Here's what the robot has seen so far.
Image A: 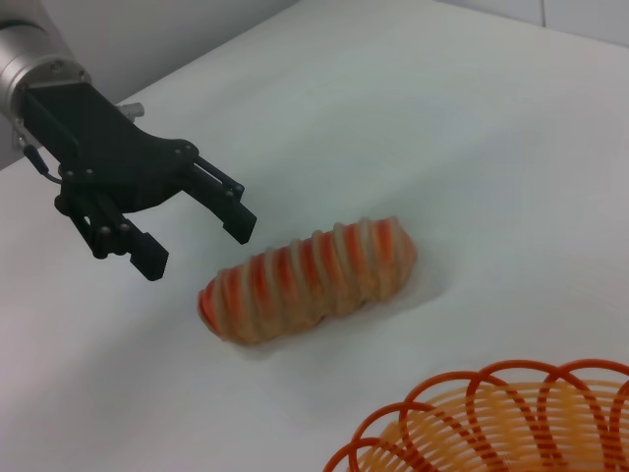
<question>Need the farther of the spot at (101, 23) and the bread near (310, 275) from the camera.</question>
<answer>the spot at (101, 23)</answer>
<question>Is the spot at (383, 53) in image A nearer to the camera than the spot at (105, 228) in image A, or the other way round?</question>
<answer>the spot at (105, 228) in image A</answer>
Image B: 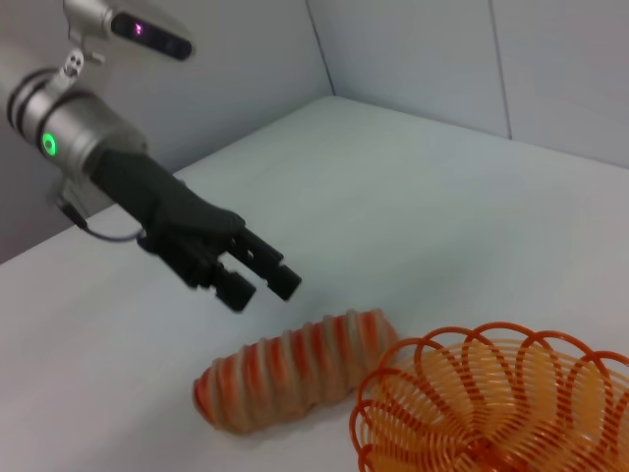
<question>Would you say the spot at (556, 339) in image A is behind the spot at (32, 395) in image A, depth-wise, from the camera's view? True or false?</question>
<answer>false</answer>
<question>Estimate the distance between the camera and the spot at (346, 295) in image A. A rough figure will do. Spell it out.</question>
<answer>thirty-seven centimetres</answer>
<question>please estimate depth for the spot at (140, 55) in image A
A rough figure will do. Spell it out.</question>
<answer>eighty-four centimetres</answer>
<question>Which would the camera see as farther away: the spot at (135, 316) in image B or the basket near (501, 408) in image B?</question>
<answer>the spot at (135, 316) in image B</answer>
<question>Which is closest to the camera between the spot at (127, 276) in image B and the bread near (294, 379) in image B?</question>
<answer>the bread near (294, 379) in image B</answer>
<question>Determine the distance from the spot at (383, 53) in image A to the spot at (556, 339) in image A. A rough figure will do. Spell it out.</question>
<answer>forty-two centimetres</answer>
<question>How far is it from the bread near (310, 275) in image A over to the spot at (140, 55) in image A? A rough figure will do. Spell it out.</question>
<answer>fifty-nine centimetres</answer>
